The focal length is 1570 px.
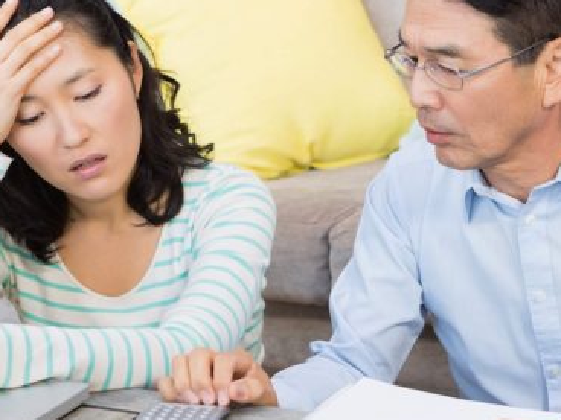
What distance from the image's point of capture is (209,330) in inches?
64.7

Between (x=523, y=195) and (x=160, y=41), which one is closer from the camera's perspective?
(x=523, y=195)

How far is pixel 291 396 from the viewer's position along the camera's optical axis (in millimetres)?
1576

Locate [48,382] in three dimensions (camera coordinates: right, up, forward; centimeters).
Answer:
(-22, -17, 150)

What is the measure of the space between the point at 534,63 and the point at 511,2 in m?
0.07

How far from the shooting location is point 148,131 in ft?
6.09

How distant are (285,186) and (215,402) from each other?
4.38 ft

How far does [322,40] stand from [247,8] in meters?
0.15

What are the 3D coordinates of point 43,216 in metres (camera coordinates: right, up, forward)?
(-0.28, -0.01, 1.84)

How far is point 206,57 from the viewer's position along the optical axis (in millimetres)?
2858

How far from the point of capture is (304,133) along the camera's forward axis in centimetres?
283

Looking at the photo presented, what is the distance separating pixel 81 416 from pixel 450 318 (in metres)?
0.50

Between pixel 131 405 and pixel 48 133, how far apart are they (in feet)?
1.18

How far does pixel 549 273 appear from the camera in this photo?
1.67m

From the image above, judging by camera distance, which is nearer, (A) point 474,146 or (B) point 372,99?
(A) point 474,146

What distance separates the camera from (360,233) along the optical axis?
1.77 metres

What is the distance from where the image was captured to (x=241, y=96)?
2.82m

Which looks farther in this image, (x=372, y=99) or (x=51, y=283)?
(x=372, y=99)

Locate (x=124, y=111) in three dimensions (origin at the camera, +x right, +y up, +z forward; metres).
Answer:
(-0.17, 0.11, 1.73)

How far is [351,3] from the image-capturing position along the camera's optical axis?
2974mm

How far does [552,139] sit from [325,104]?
47.7 inches
